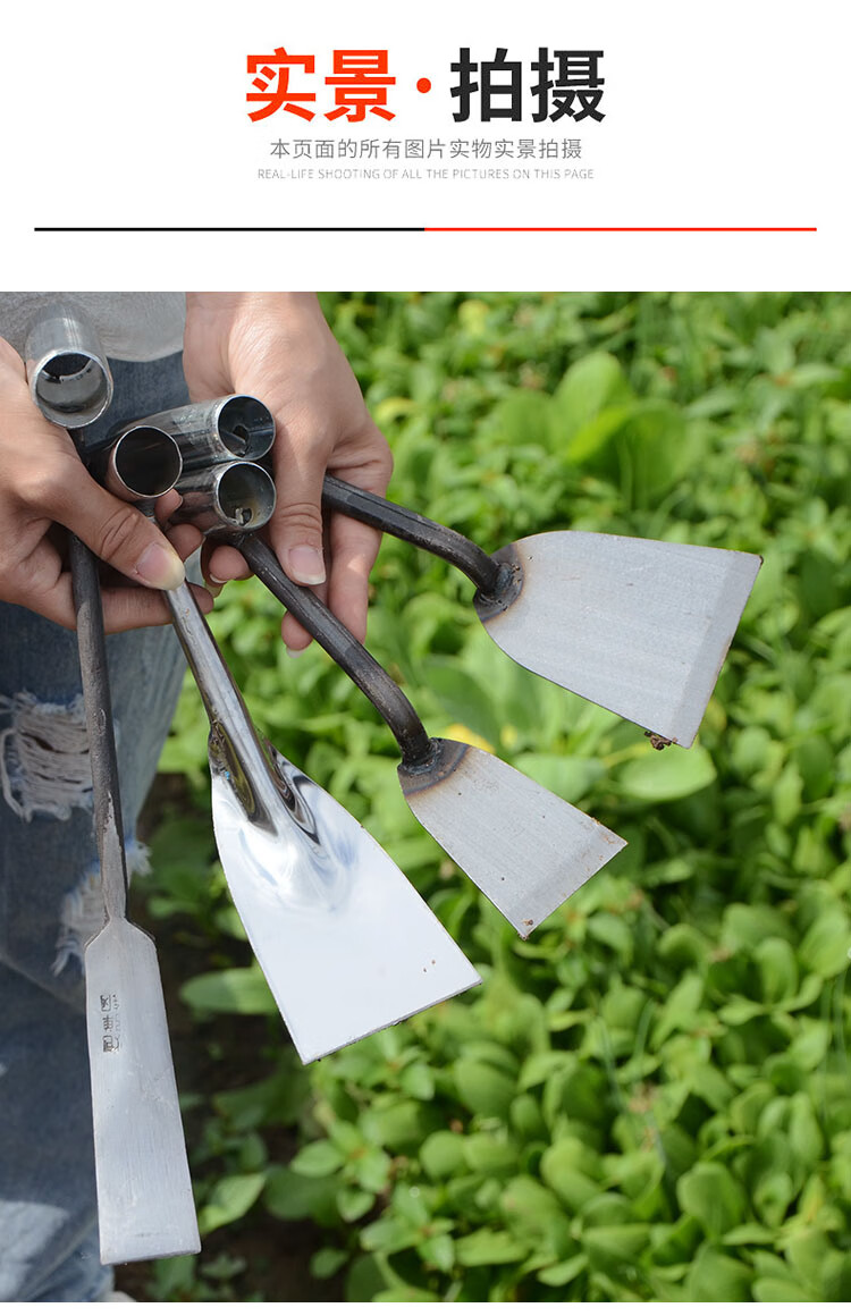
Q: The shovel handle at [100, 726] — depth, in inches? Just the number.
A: 29.9
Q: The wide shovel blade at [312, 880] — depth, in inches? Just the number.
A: 30.2
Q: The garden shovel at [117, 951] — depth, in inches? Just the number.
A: 28.6
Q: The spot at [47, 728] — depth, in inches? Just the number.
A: 35.5
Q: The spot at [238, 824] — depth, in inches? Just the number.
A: 31.1
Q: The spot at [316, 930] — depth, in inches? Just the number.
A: 29.6
